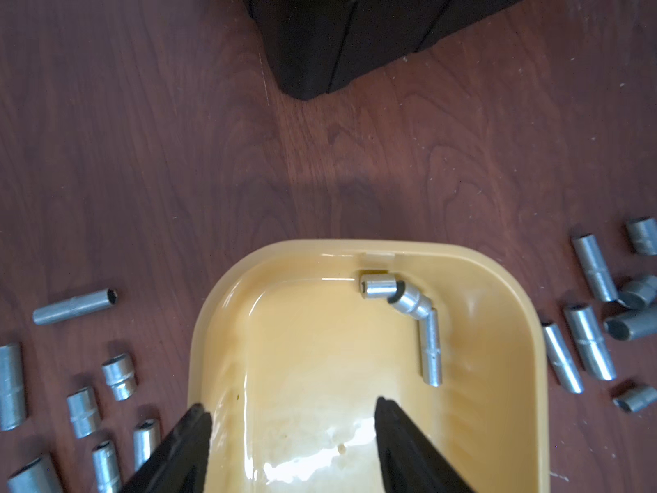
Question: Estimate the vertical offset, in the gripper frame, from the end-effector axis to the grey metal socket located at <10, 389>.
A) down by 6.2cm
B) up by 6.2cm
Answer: A) down by 6.2cm

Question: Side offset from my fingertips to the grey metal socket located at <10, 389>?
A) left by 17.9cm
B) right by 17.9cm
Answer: A) left by 17.9cm

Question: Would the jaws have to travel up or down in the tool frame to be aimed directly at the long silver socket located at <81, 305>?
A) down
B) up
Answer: A) down

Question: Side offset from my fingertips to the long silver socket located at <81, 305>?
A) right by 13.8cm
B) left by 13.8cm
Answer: B) left by 13.8cm

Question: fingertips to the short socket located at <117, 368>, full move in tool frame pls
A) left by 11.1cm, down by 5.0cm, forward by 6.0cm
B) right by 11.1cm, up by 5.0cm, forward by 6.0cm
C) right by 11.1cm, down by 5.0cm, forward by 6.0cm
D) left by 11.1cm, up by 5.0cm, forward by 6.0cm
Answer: A) left by 11.1cm, down by 5.0cm, forward by 6.0cm

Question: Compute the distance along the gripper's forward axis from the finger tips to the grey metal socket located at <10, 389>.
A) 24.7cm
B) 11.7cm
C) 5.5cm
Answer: C) 5.5cm

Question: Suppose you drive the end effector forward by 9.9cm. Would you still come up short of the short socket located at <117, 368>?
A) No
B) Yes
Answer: A) No

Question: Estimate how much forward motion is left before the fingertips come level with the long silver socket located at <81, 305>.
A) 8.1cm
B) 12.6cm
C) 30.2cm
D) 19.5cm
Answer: A) 8.1cm

